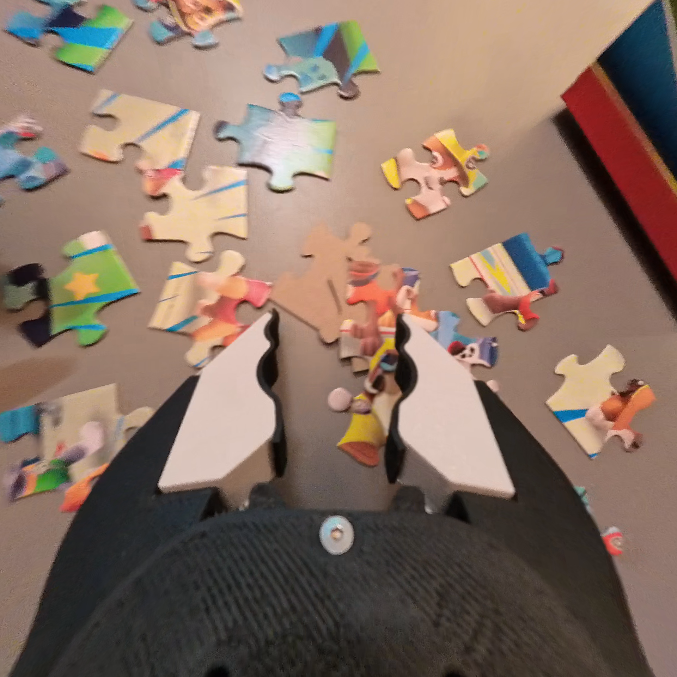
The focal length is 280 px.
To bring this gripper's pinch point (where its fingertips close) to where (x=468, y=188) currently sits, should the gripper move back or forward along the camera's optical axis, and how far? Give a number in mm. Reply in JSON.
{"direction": "forward", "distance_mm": 34}

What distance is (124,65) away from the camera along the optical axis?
0.180 metres

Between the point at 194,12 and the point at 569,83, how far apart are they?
26.5 cm

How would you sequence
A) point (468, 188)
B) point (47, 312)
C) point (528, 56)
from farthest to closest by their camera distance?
1. point (528, 56)
2. point (468, 188)
3. point (47, 312)

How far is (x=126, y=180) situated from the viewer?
0.169 m

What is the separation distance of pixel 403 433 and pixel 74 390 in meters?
0.174

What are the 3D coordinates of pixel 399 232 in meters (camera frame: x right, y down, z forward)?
(0.039, -0.067, 0.180)

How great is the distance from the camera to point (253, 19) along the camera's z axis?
0.193 m

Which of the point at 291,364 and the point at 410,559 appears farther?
the point at 291,364

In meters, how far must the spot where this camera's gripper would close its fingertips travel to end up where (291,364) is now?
0.041

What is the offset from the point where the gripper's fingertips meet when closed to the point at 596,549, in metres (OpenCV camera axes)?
(0.047, 0.053, -0.101)

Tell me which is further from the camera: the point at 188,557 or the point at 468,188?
the point at 468,188

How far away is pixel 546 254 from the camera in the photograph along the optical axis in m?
0.184

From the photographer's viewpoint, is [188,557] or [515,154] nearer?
[188,557]

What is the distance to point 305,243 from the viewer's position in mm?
173

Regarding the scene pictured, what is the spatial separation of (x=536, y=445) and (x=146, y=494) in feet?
0.295

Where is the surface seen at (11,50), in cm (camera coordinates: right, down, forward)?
(-20.0, -17.6, 17.4)

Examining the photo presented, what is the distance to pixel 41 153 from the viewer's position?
16.6cm

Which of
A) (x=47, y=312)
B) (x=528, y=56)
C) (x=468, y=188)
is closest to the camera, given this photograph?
(x=47, y=312)

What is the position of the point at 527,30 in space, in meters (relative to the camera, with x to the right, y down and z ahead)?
(0.140, -0.228, 0.210)

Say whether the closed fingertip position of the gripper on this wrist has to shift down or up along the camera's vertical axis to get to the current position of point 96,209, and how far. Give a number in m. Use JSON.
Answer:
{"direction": "up", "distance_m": 0.060}

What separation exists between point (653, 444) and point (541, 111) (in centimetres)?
23.2

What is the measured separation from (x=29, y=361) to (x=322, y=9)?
0.951 feet

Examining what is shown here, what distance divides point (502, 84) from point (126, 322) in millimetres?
294

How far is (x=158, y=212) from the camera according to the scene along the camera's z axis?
0.168 m

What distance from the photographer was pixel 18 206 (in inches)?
6.36

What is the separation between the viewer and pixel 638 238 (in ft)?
0.631
